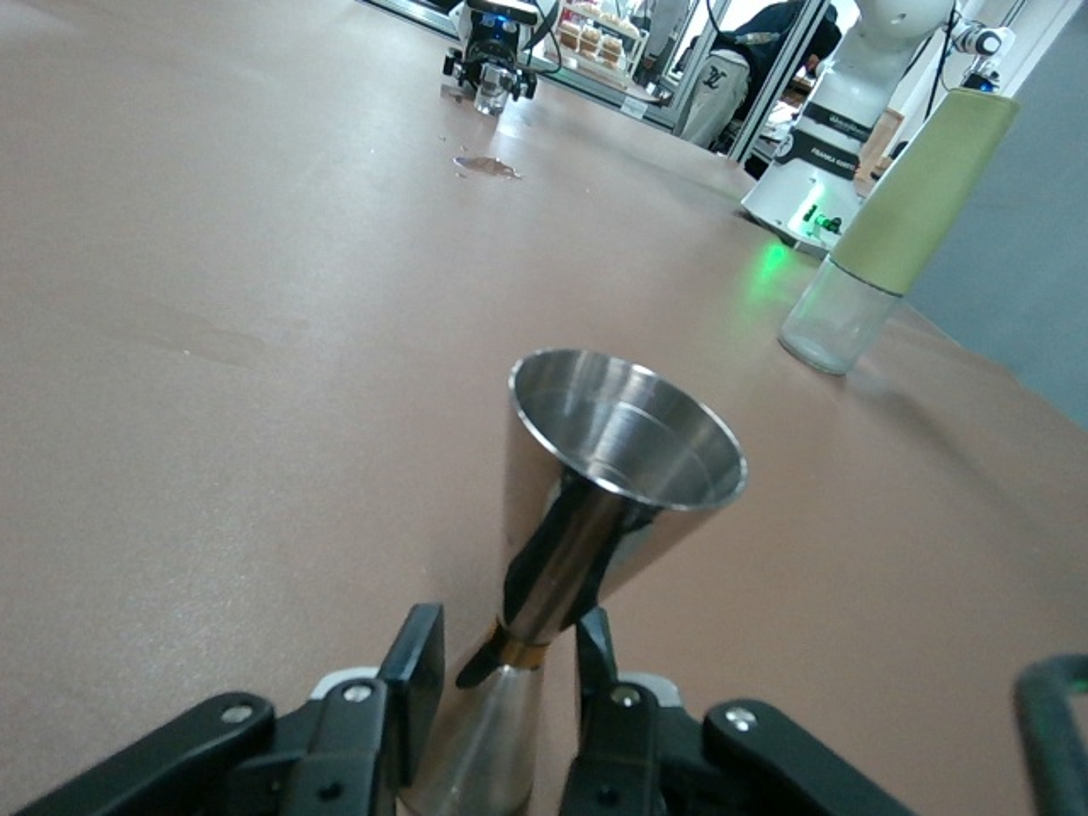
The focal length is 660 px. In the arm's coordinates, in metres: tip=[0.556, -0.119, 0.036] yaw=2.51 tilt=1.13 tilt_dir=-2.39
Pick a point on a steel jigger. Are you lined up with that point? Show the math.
Steel jigger: pixel (587, 563)
Going straight down, the gripper lands at: (507, 664)
Gap right in the image ≈ -0.003 m
Gap up in the image ≈ -0.020 m, ignoring height (the point only appears above the landing spot because of the viewpoint)
Image right, in the arm's axes = (cos(yaw), sin(yaw)) = (cos(2.51), sin(2.51)) = (-0.807, 0.590)
Image up, in the arm's axes = (-sin(yaw), cos(yaw)) = (-0.590, -0.807)
Move = gap right · image right + gap up · image up = -0.003 · (-0.807, 0.590) + (-0.020) · (-0.590, -0.807) = (0.014, 0.014) m
Goal = tip + move = (0.556, -0.119) + (0.014, 0.014) = (0.570, -0.105) m
Distance to move = √(0.014² + 0.014²) = 0.01980 m
Lined up (within 0.02 m)? 0.01980 < 0.02, so yes
